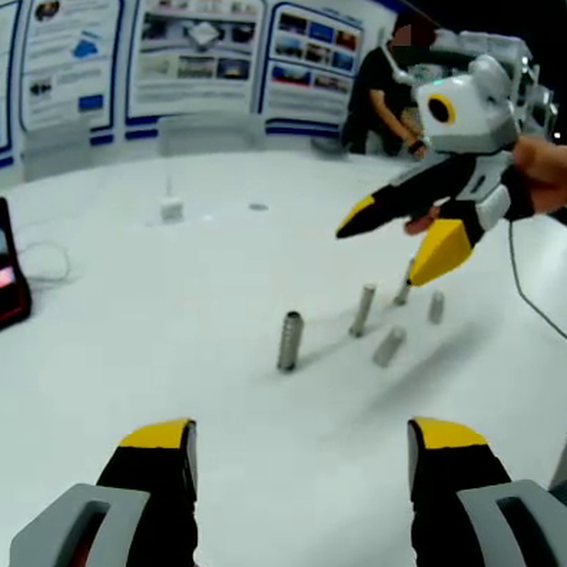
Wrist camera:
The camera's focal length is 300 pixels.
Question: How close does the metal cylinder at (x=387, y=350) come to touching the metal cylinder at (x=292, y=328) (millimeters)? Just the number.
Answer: 74

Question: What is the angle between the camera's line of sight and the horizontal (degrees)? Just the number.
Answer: 34

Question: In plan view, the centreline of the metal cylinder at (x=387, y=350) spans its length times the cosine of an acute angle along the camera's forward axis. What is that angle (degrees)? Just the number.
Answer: 37

